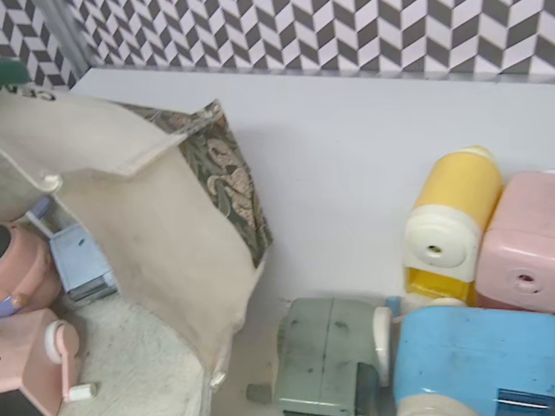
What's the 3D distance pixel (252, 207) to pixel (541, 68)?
34.0 cm.

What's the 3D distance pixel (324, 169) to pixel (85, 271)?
24.6 cm.

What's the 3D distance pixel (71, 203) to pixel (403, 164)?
35.1 cm.

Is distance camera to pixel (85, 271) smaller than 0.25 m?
No.

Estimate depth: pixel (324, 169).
49.3 cm.

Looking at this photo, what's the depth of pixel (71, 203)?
19.6 cm.

